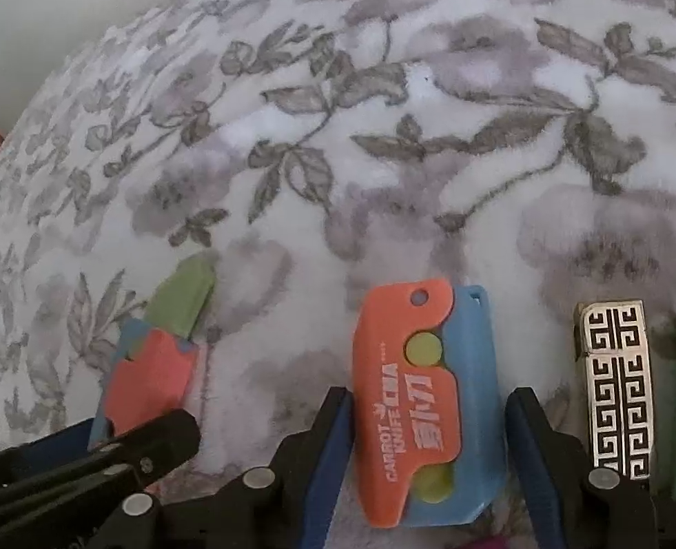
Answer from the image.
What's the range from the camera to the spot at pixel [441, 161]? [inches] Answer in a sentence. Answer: The distance from the camera to the spot at pixel [441, 161] is 6.3 in.
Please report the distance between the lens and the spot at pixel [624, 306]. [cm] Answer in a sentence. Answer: The estimated depth of the spot at pixel [624, 306] from the camera is 10.0 cm.
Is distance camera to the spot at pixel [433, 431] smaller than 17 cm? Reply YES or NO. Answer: YES.
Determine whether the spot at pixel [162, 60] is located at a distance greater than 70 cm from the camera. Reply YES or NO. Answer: NO.
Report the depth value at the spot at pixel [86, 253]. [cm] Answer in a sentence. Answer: From the lens, the spot at pixel [86, 253] is about 23.6 cm away.
